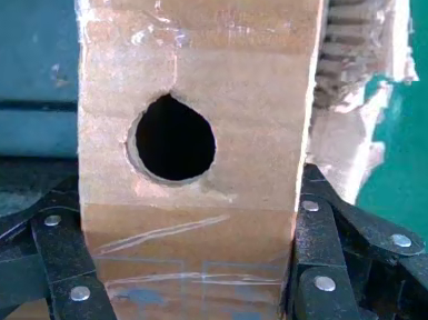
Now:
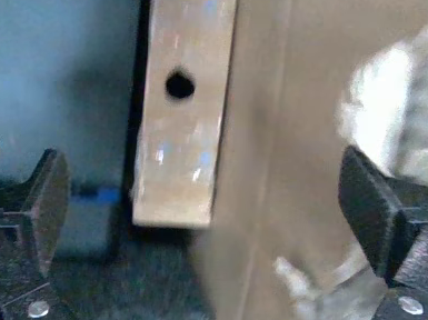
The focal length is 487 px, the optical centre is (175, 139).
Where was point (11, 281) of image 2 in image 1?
on the gripper
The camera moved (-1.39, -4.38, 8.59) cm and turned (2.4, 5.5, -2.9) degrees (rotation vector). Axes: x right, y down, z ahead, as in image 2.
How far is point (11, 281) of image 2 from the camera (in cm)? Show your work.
Match in image 1: it moves with the camera, so can't triangulate
Depth by eye ≈ 9.3 cm
